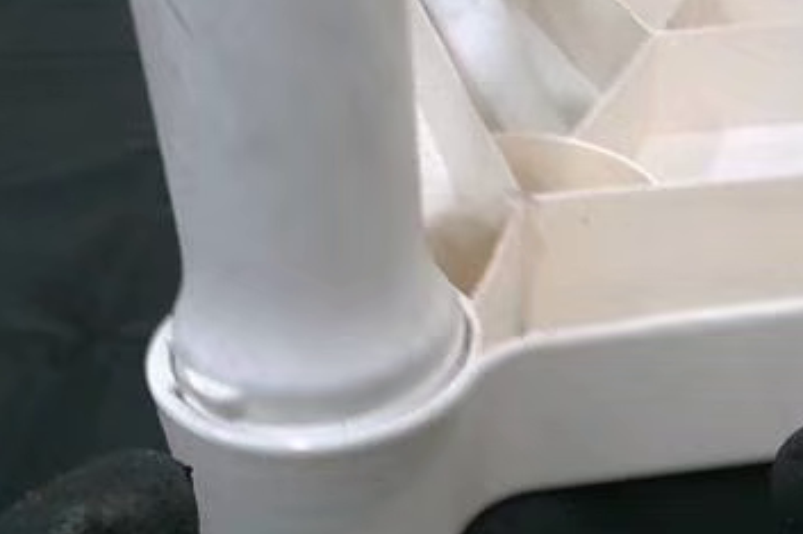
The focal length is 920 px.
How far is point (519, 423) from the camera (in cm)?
16.0
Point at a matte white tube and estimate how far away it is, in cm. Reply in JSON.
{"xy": [317, 314], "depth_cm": 13.1}
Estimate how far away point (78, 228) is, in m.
0.269
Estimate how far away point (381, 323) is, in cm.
13.4
